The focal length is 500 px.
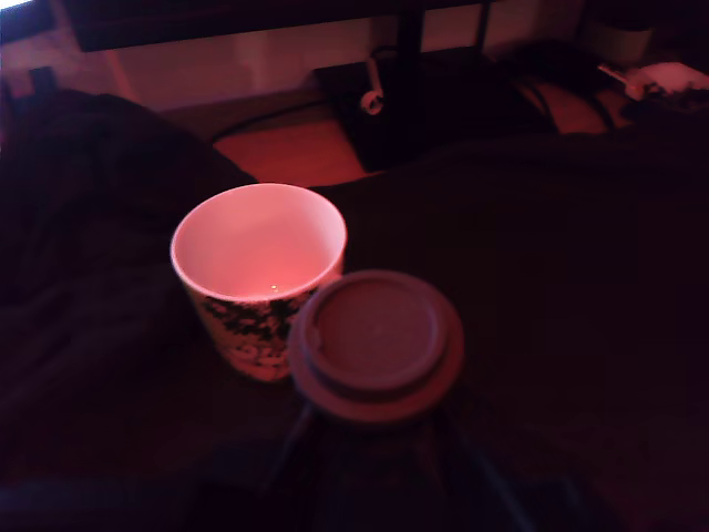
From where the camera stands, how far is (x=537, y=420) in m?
0.258

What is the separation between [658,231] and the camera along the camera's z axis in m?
0.342

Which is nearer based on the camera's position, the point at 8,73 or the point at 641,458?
the point at 641,458

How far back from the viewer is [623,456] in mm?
245

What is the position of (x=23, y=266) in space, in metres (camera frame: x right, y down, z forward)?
(-0.199, -0.002, 0.300)

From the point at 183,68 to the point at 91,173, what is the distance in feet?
0.594

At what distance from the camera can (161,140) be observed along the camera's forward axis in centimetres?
34.5

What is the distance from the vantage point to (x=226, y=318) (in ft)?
0.742

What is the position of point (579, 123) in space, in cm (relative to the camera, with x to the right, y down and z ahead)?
(20.2, -13.3, 45.6)

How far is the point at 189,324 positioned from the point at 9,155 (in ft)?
0.577

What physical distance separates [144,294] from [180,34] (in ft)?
0.578

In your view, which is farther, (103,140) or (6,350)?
(103,140)

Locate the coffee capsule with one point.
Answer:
(377, 341)

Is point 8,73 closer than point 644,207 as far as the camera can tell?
No

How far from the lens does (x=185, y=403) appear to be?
10.39 inches

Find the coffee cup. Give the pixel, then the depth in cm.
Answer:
(258,259), 28.8 cm

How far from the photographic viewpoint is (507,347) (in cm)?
28.7

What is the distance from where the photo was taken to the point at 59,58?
417 mm

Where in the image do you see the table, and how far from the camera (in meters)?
(576, 278), 0.318 meters

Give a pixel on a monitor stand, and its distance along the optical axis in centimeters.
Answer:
(404, 104), 46.4 centimeters

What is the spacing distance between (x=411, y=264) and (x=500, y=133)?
18.0cm
